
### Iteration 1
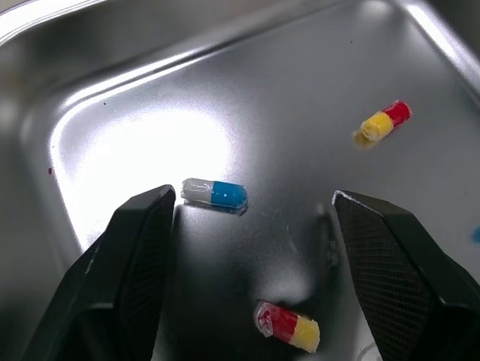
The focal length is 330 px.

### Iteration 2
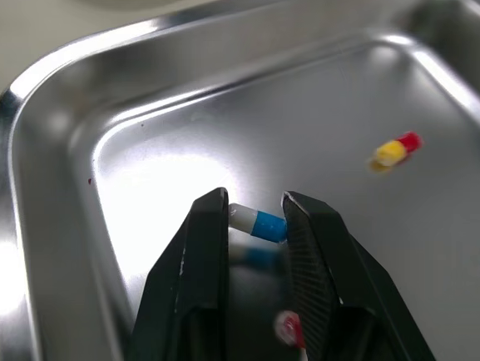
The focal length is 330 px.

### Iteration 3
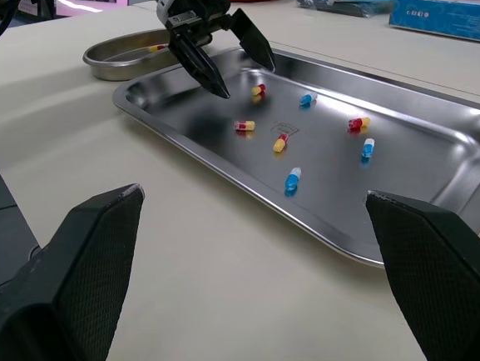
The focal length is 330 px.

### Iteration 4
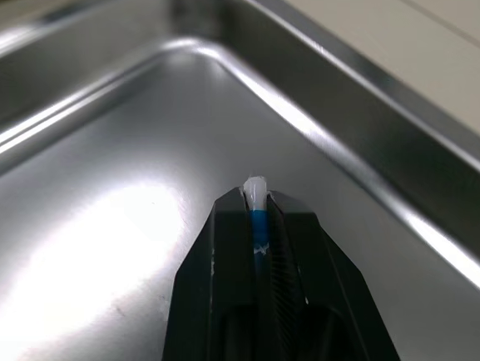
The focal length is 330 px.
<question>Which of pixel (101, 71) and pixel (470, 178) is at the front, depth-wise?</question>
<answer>pixel (470, 178)</answer>
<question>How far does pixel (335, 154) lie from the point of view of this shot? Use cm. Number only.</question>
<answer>13.3</answer>
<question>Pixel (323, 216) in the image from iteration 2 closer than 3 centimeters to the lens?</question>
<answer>Nope</answer>
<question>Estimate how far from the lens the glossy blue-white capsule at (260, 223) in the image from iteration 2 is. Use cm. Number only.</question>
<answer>11.2</answer>
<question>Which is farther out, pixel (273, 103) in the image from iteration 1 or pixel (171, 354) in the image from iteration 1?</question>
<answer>pixel (273, 103) in the image from iteration 1</answer>
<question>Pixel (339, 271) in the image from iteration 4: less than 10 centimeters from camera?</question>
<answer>Yep</answer>
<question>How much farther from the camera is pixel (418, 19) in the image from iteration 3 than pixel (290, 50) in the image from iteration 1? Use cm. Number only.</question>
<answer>35.0</answer>
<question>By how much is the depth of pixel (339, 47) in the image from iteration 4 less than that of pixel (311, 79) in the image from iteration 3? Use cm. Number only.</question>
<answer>23.4</answer>
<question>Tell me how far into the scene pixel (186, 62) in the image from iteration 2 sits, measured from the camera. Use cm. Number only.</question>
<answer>13.7</answer>
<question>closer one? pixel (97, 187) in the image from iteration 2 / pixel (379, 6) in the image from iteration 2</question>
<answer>pixel (97, 187) in the image from iteration 2</answer>
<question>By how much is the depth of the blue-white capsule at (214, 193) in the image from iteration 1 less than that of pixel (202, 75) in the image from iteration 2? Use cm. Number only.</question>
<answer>3.3</answer>
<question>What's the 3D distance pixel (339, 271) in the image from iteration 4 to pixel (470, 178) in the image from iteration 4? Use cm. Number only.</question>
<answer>7.0</answer>
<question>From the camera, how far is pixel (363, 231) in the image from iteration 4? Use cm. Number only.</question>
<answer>12.1</answer>
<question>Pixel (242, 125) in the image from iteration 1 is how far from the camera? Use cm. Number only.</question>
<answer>12.6</answer>
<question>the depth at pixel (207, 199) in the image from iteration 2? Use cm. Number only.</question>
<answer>9.2</answer>
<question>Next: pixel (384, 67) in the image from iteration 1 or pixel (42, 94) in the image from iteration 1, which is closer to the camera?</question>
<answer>pixel (42, 94) in the image from iteration 1</answer>
